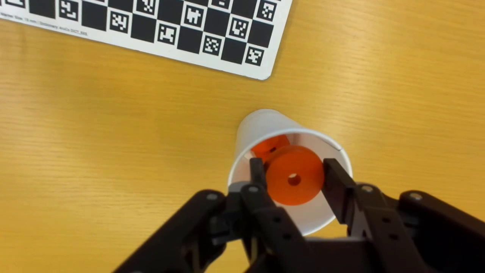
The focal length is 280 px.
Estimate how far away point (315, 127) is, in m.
0.299
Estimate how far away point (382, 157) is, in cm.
32.1
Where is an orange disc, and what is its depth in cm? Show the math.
Location: (295, 195)
Edge pixels: (291, 145), (297, 205)
Span in pixels = sqrt((297 - 291)^2 + (205 - 145)^2) = 60 px
Actual span ≈ 3.7 cm
Distance = focal length * actual span / span in pixels = 280 * 3.7 / 60 = 17.3 cm
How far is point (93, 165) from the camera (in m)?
0.289
